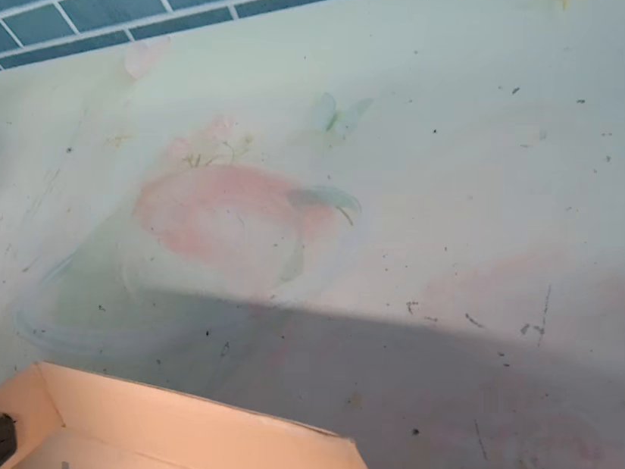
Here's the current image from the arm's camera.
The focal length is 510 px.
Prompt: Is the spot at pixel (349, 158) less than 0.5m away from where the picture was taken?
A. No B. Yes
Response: B

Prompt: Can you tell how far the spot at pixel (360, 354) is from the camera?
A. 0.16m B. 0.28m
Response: B

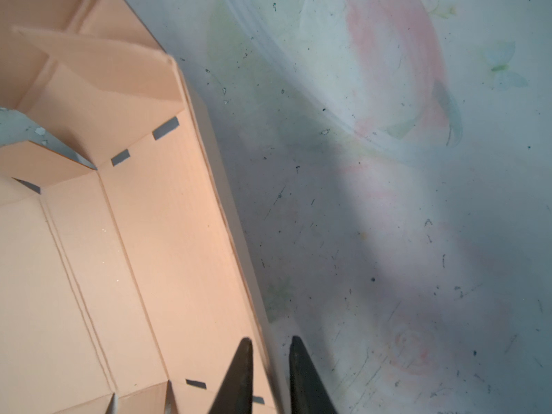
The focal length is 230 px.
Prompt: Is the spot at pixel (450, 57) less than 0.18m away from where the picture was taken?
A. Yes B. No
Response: B

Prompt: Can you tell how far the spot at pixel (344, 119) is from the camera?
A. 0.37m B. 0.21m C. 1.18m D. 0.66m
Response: B

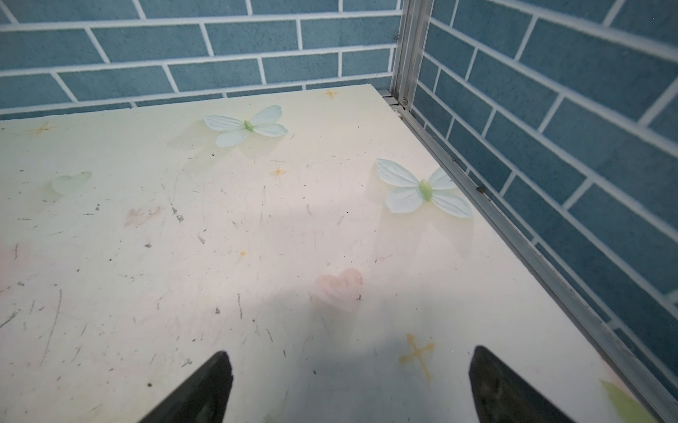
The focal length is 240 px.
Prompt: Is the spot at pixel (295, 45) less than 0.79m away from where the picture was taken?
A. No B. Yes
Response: B

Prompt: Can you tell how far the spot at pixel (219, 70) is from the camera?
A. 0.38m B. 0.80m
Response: A

